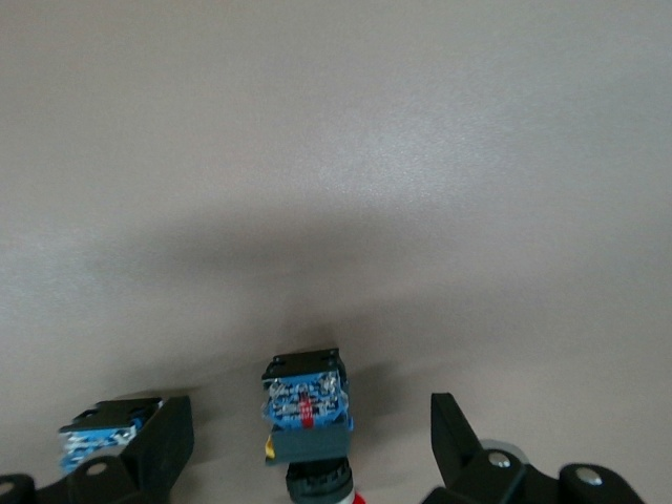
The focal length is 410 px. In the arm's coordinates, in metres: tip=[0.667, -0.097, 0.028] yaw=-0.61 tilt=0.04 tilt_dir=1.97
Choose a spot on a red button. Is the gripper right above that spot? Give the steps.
Red button: at (307, 421)
Spot straight below the gripper: (313, 390)
Error right in the picture ≈ -0.003 m
Error up in the picture ≈ -0.013 m
Picture right, in the arm's axes = (cos(yaw), sin(yaw)) = (cos(-0.61), sin(-0.61)) = (0.820, -0.573)
Picture up, in the arm's axes = (-sin(yaw), cos(yaw)) = (0.573, 0.820)
Move = error right × picture right + error up × picture up = -0.003 × (0.820, -0.573) + (-0.013) × (0.573, 0.820) = (-0.010, -0.009) m
Target = tip + move = (0.667, -0.097) + (-0.010, -0.009) = (0.657, -0.106) m
Length of the move = √((-0.010)² + (-0.009)²) = 0.013 m
Lined up (within 0.02 m)? 0.013 < 0.02, so yes
